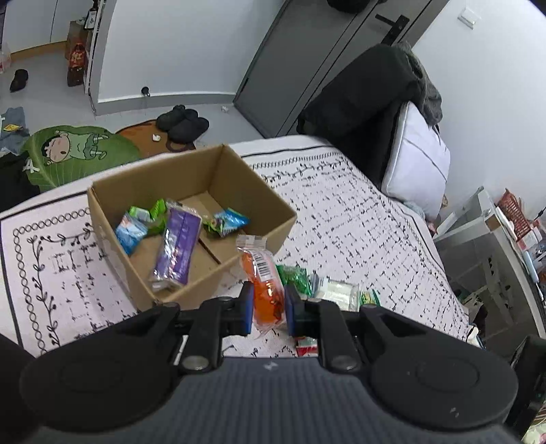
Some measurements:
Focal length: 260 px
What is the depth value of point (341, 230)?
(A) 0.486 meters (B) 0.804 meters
(A) 0.486 meters

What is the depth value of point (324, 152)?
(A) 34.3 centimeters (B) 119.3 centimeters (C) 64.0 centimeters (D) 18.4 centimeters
(C) 64.0 centimeters

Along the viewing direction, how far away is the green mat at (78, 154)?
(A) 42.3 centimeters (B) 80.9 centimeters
(B) 80.9 centimeters

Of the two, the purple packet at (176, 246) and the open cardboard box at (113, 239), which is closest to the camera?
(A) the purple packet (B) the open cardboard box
(B) the open cardboard box

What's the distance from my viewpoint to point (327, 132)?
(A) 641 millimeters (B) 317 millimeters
(A) 641 millimeters

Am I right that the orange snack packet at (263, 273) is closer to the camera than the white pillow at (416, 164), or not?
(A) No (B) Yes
(B) Yes

